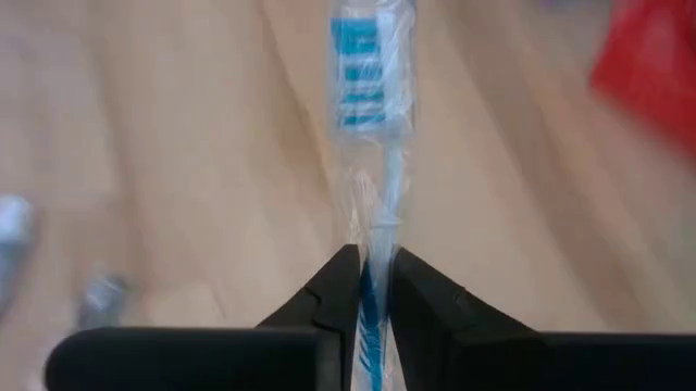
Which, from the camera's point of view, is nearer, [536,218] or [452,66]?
[536,218]

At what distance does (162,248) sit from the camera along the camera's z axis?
0.230 meters

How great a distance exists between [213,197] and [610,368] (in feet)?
0.749

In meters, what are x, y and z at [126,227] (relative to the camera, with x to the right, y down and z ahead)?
(-0.147, 0.020, 0.236)

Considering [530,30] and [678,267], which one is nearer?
[678,267]

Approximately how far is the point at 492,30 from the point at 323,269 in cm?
21.9

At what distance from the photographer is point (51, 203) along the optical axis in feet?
0.814

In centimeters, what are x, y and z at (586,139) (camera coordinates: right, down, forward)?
(14.4, -3.5, 20.9)

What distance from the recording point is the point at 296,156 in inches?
9.08

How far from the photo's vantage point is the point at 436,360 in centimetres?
6.4

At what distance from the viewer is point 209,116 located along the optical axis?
9.70 inches

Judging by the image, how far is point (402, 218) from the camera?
213 millimetres

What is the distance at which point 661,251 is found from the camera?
0.191 m

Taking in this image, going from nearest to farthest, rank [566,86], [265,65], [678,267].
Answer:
1. [678,267]
2. [566,86]
3. [265,65]

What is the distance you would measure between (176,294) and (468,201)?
0.620 ft

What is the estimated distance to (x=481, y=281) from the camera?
0.199 meters

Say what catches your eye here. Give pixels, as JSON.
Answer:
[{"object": "toothbrush", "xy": [370, 98]}]

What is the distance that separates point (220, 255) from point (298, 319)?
0.177 metres
